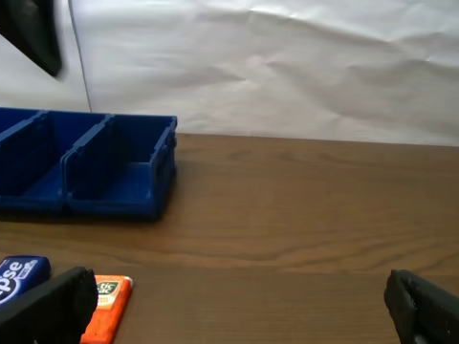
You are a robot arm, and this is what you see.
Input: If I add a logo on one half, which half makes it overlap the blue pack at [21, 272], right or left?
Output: Left
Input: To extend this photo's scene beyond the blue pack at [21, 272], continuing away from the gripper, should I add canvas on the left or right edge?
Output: Left
